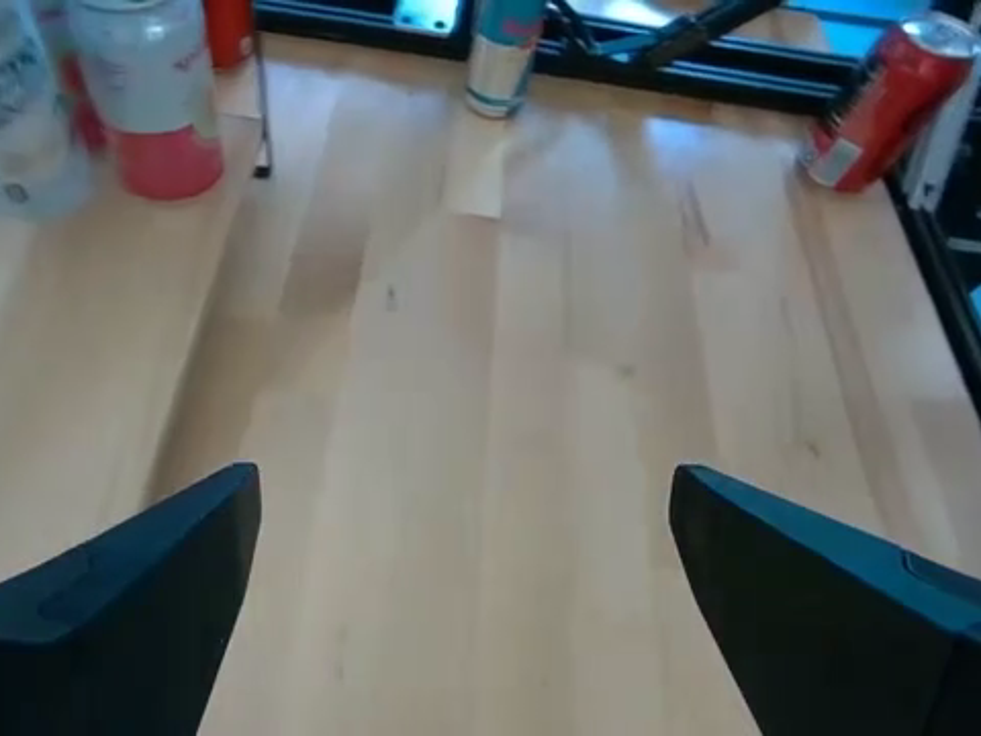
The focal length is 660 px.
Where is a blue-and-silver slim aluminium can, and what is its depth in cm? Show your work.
Location: (507, 31)
Edge pixels: (473, 52), (532, 60)
Size in pixels = sqrt((532 - 473)**2 + (60 - 52)**2) = 60 px
Real size ~ 4.7 cm
Depth = focal length * real size / size in pixels = 660 * 4.7 / 60 = 51.7 cm
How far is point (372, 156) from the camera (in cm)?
51.5
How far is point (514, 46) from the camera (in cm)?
50.7
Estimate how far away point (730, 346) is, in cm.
44.7
